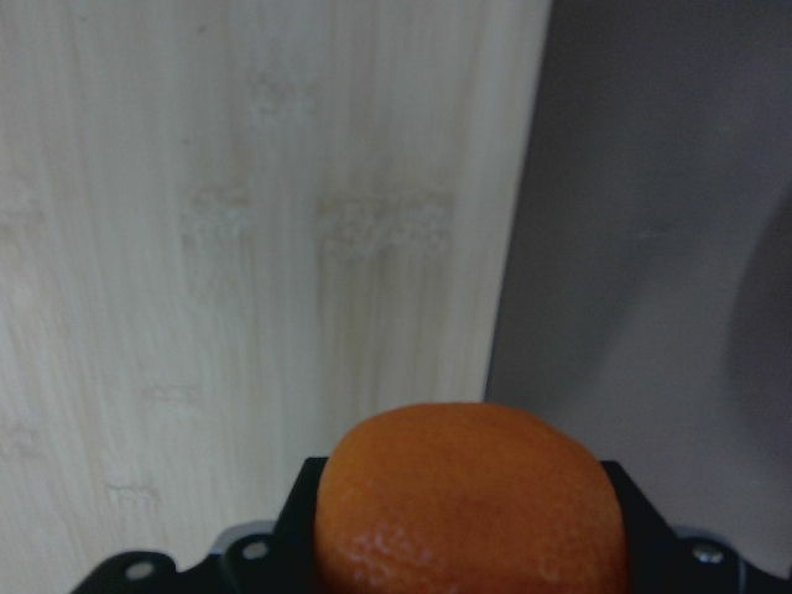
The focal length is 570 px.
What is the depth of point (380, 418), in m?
0.143
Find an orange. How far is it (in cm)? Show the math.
Pixel: (447, 498)
Opposite edges: (318, 498), (615, 498)
Size in the image = 615 − 318 = 297 px
True size ≈ 6.4 cm
Distance from the camera = focal length × true size / size in the image = 570 × 6.4 / 297 = 12.3 cm
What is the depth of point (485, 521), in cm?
10.8
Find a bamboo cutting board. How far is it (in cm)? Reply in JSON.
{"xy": [256, 192], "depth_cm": 16.9}
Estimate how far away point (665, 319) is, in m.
0.200
